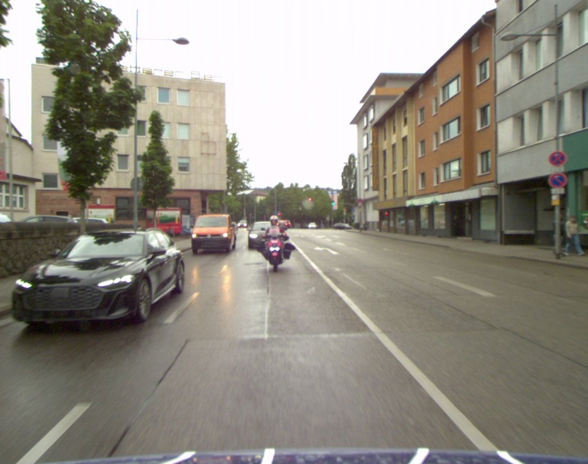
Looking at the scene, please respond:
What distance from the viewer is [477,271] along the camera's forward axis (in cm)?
1436

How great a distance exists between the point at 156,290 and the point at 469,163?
2569 cm

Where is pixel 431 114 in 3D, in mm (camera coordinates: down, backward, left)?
(-9396, -36584, -10848)

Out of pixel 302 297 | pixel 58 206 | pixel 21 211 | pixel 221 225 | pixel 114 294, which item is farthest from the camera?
pixel 58 206

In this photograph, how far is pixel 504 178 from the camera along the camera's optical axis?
2521 centimetres

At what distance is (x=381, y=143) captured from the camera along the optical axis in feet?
174

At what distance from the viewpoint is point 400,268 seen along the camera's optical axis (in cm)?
1479

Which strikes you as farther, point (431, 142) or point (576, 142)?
point (431, 142)

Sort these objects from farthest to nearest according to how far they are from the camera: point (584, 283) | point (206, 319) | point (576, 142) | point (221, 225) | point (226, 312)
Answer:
point (221, 225) → point (576, 142) → point (584, 283) → point (226, 312) → point (206, 319)

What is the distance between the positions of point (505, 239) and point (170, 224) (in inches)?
1052

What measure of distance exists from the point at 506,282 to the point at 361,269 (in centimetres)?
418

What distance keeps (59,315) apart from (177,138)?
3969 cm

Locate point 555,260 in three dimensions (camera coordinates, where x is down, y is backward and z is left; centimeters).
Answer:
(110, -1835, -1016)

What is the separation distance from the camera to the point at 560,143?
20.2 m

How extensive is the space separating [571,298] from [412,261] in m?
7.81

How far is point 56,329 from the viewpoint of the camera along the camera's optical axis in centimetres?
604

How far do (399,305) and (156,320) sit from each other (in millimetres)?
4364

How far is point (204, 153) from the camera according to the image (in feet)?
146

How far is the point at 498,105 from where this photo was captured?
2554 centimetres

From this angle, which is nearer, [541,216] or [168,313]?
[168,313]

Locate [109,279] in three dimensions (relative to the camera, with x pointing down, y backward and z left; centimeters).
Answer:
(69, -646, 269)

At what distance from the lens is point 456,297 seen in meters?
9.32
